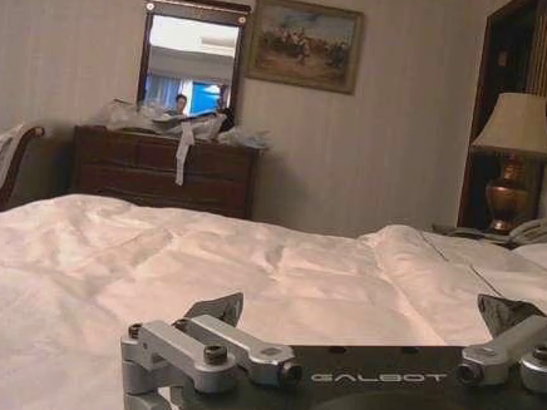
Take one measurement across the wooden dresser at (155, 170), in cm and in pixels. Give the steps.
Real size ≈ 115.1 cm
Opposite edges: (74, 159), (253, 184)
Size in pixels = sqrt((253 - 74)^2 + (184 - 159)^2) = 181 px
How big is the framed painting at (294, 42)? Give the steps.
Real size ≈ 81.1 cm
Opposite edges: (251, 35), (357, 53)
Size in pixels = sqrt((357 - 251)^2 + (53 - 35)^2) = 108 px
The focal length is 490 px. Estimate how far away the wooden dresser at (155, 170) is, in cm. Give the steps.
Depth = focal length * real size / size in pixels = 490 * 115.1 / 181 = 311.6 cm
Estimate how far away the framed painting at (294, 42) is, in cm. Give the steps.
Depth = focal length * real size / size in pixels = 490 * 81.1 / 108 = 368.0 cm
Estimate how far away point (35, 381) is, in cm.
51.9
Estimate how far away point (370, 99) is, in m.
3.80
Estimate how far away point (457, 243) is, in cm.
159.4
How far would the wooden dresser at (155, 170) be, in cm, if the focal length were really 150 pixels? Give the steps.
Depth = focal length * real size / size in pixels = 150 * 115.1 / 181 = 95.4 cm
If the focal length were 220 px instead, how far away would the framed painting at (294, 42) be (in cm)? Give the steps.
Depth = focal length * real size / size in pixels = 220 * 81.1 / 108 = 165.2 cm
